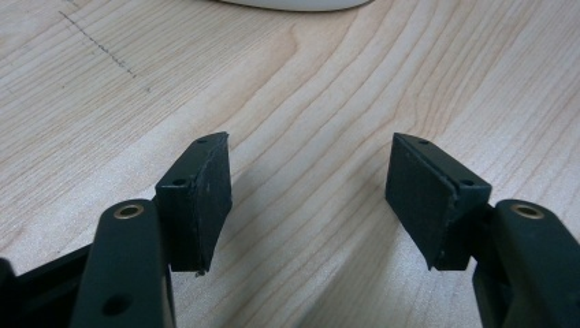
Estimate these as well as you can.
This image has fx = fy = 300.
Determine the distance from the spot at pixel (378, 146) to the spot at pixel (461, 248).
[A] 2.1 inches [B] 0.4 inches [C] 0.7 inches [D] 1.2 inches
[A]
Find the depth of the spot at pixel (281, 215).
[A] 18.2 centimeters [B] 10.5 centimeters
[B]
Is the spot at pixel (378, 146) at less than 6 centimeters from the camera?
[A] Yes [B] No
[B]
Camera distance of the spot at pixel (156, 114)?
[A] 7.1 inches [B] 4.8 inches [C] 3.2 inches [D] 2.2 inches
[B]
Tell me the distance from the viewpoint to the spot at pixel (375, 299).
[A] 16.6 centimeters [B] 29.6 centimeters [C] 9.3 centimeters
[C]
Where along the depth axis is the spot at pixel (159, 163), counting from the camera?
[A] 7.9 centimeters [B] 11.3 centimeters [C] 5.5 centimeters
[B]
